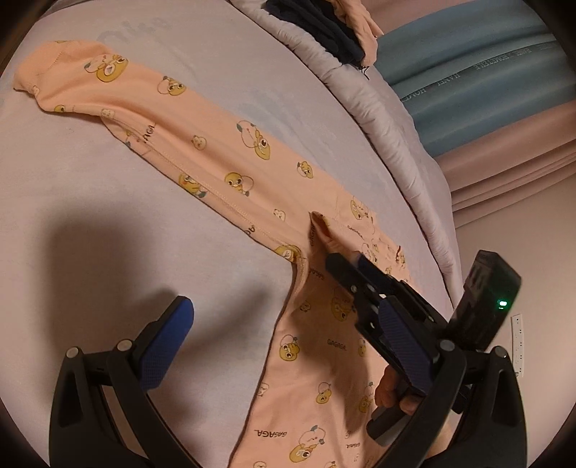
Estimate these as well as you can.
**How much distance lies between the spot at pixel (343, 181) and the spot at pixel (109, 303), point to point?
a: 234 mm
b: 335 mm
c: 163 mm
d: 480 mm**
b

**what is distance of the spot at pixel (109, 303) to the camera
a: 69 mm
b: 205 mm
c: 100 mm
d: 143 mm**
c

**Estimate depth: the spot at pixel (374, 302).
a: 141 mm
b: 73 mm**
a

